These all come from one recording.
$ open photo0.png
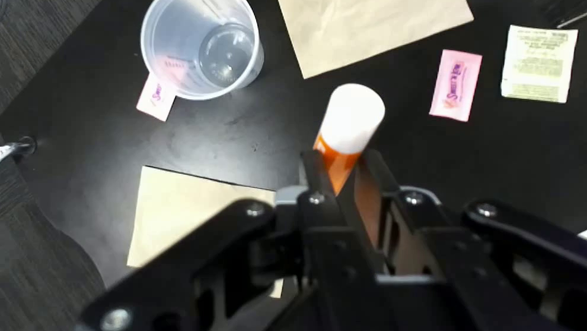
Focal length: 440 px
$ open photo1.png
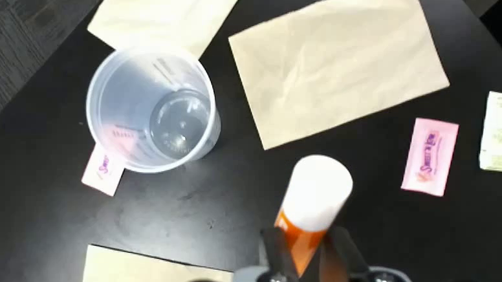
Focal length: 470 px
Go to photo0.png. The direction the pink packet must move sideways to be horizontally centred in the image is left.
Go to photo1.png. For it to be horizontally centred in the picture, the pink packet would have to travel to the left.
